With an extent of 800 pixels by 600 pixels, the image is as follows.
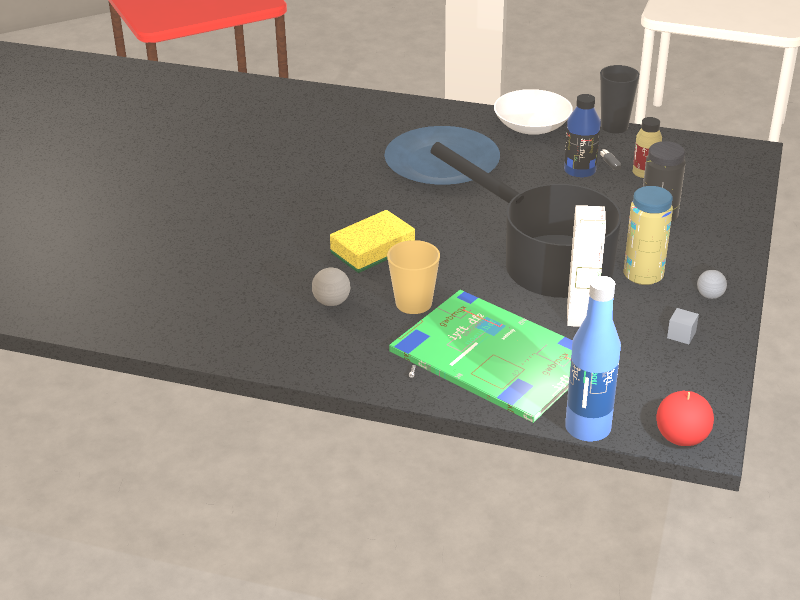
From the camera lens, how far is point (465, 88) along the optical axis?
3.607 meters

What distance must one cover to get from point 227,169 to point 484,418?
76.3 cm

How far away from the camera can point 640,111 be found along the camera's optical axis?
3.738 metres

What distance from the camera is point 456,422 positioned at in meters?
1.714

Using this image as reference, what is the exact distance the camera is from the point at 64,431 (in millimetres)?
2935

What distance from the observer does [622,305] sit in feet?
6.274

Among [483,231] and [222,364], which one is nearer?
[222,364]

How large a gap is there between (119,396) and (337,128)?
102.3 cm

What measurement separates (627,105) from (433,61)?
2187 mm

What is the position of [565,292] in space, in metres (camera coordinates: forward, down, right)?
(1.923, -0.011, 0.245)

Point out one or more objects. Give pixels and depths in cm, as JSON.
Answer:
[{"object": "jar", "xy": [648, 235], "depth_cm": 189.3}, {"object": "book", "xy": [491, 354], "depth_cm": 180.6}]

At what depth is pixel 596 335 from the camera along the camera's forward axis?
158.9 centimetres

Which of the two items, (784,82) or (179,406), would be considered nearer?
(179,406)

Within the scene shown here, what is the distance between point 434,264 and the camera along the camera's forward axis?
72.89 inches

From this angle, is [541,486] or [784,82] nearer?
[541,486]

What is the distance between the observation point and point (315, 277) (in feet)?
6.228

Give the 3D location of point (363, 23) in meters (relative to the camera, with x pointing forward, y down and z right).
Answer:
(4.652, -0.990, -0.131)

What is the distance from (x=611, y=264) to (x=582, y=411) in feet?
1.173
